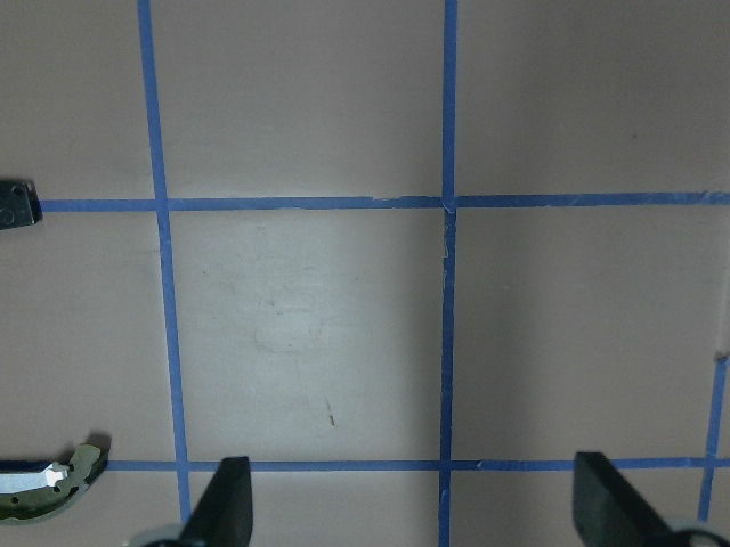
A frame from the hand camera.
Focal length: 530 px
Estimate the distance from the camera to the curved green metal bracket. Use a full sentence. The picture puts the curved green metal bracket at a depth of 47.2 centimeters.
